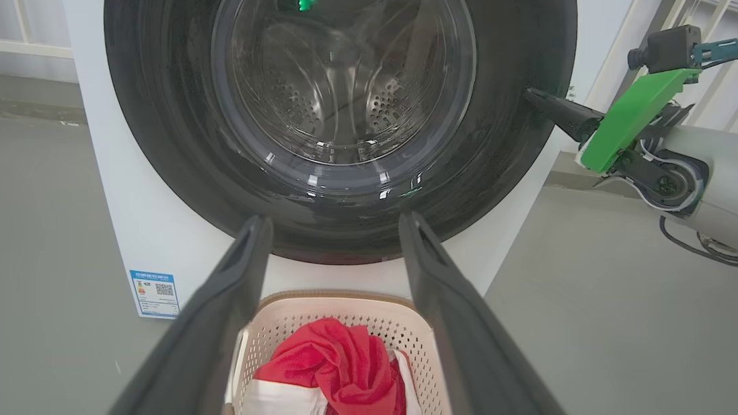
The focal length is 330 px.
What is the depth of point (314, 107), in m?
0.437
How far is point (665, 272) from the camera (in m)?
0.976
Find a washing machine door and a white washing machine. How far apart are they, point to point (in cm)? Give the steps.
Washing machine door: at (165, 98), depth ≈ 35.5 cm
White washing machine: at (138, 214), depth ≈ 45.9 cm
Gap in the image plane ≈ 16.6 cm
Depth gap = 45.9 − 35.5 = 10.4 cm
Total distance = √(gap in the image plane² + depth gap²) = √(16.6² + 10.4²) = 19.6 cm
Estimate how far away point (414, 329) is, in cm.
53.7
